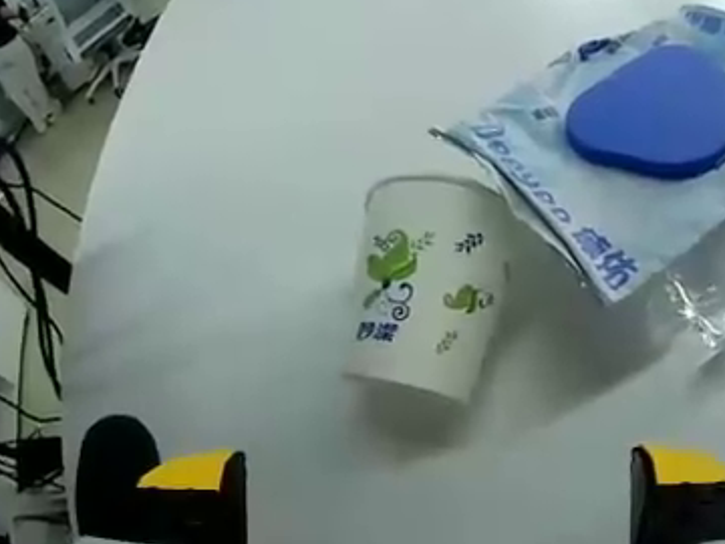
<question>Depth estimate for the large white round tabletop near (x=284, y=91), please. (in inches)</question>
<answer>Roughly 13 in</answer>
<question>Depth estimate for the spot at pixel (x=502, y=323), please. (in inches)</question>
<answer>Roughly 8 in</answer>
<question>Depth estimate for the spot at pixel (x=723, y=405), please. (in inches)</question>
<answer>Roughly 6 in</answer>
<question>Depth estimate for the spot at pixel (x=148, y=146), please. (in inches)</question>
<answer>Roughly 14 in</answer>
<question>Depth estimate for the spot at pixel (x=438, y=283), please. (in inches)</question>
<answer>Roughly 6 in</answer>
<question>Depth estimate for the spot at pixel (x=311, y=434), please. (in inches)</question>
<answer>Roughly 8 in</answer>
